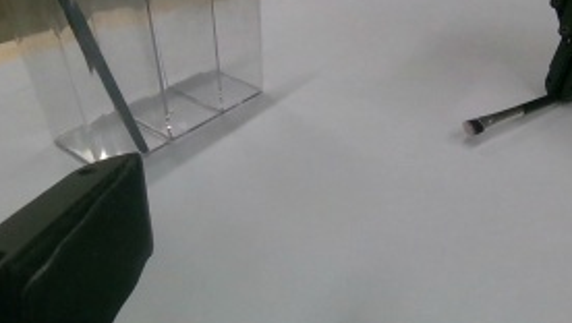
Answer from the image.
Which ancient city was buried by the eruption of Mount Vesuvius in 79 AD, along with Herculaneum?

Pompeii

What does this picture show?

A white surface with a clear divided holder at the upper left, a small brush at the right, and a dark gripper finger at the lower left.

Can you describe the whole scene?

A clear plastic holder with dividers stands on a plain white surface, with a dark strip slanting across it. On the right, a brush with a dark handle and a silvery section lies beside a black object that is partly out of view. A dark gripper finger reaches in from the lower left.

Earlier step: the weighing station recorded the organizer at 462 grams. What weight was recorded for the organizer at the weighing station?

462 grams

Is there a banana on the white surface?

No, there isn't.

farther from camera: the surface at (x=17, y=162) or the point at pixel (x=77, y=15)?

the surface at (x=17, y=162)

